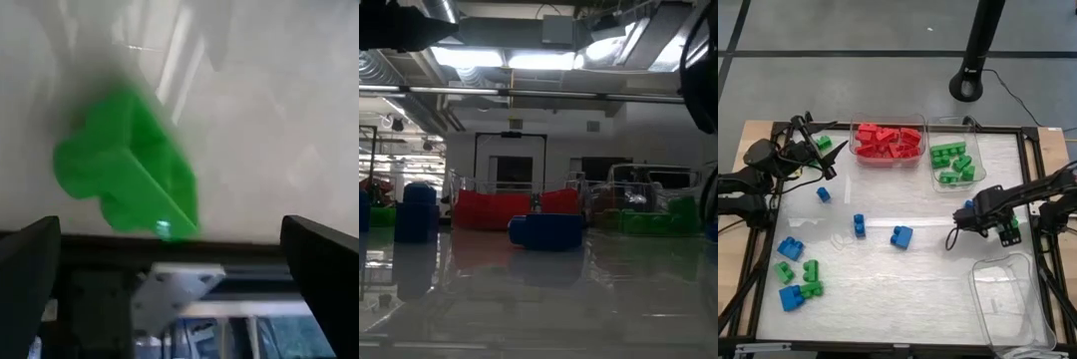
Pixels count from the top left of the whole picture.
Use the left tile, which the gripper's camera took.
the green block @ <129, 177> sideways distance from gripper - 0.5 inches left
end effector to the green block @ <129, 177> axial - 0.3 inches
